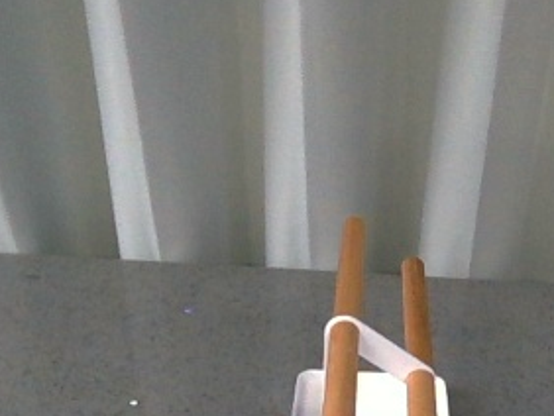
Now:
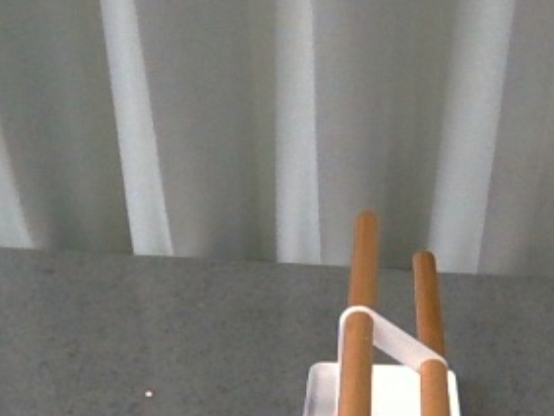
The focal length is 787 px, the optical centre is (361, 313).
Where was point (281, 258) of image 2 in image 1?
[270, 262]
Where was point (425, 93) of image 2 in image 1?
[415, 96]
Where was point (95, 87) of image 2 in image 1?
[80, 90]
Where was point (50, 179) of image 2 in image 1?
[35, 183]
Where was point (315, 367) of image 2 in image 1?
[303, 375]
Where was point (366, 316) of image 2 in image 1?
[351, 327]
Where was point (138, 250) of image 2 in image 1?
[125, 254]
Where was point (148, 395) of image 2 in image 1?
[133, 404]
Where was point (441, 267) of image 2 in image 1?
[430, 273]
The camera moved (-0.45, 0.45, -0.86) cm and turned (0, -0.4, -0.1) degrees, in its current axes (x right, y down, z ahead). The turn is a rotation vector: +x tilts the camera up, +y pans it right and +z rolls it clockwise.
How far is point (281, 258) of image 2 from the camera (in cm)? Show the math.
Match in image 1: (270, 262)
Lens distortion: small
Corrected for the turn = (270, 262) rotated by (0, 0.4, 0.1) degrees = (276, 262)
Disparity in x = 276 - 281 = -5 px, too small to triangulate
Depth: about 75.4 cm
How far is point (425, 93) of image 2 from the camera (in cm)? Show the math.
Match in image 1: (415, 96)
Lens distortion: small
Corrected for the turn = (415, 96) rotated by (0, 0.4, 0.1) degrees = (421, 96)
Disparity in x = 421 - 425 = -4 px, too small to triangulate
Depth: about 66.6 cm
